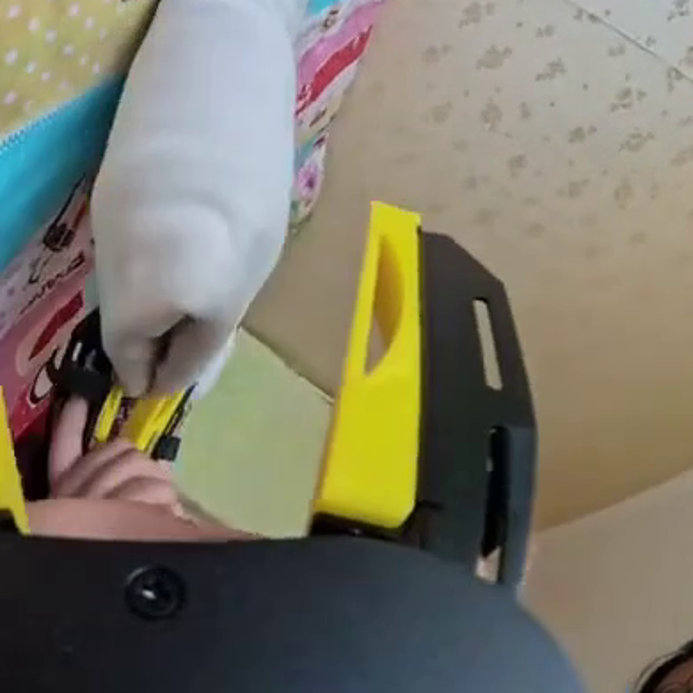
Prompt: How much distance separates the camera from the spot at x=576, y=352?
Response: approx. 209 cm

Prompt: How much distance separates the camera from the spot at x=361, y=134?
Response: approx. 157 cm

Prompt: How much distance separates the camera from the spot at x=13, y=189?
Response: approx. 25 cm

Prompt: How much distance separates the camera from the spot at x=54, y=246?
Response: approx. 35 cm

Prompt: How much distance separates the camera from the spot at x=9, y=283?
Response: approx. 31 cm

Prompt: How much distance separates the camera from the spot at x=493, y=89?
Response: approx. 135 cm

